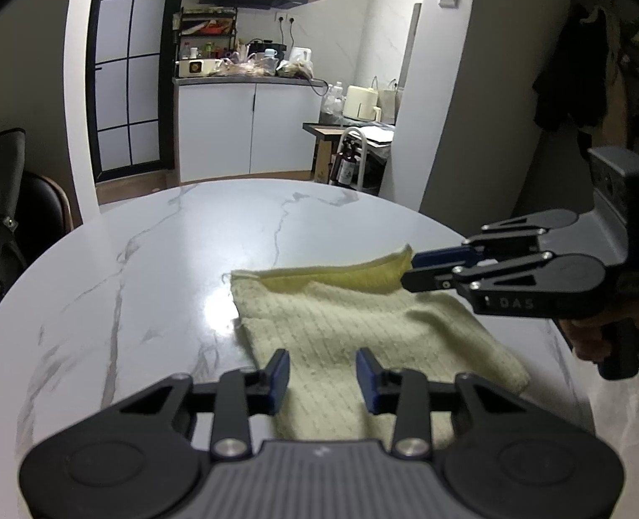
> For point (248, 167) and point (126, 348), which is farther from the camera?
It's point (248, 167).
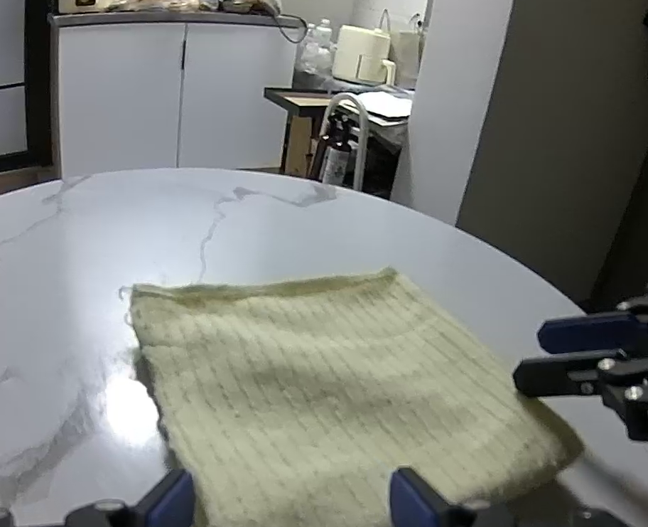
> For point (3, 463) and point (423, 139), which is farther from the camera?
It's point (423, 139).
